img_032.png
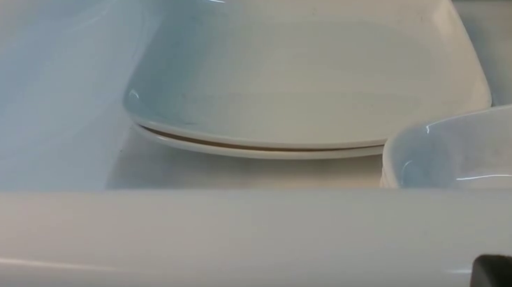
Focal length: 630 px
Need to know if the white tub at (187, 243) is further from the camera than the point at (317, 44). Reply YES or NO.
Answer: NO
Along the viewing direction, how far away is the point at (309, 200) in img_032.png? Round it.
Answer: 14 cm
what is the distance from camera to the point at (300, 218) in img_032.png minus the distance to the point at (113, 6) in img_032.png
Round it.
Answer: -29 cm
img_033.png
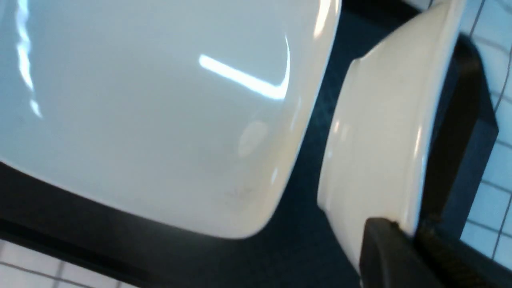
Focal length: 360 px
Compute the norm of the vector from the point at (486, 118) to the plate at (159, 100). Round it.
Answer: 29 cm
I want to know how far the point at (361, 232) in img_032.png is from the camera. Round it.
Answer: 13 cm
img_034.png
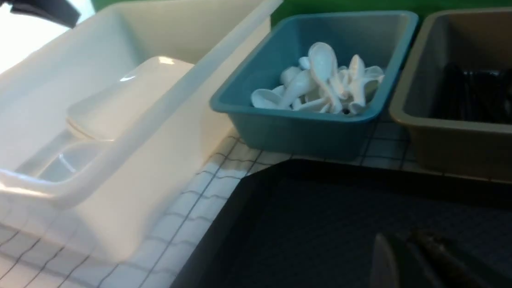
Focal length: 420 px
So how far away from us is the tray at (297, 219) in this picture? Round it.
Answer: 49 cm
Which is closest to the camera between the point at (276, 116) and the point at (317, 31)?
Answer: the point at (276, 116)
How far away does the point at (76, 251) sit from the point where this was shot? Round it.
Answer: 52 cm
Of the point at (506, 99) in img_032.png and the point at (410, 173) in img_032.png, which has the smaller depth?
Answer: the point at (410, 173) in img_032.png
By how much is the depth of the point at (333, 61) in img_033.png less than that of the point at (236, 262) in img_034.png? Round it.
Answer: 15 cm
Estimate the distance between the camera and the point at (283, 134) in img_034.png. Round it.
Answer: 56 cm
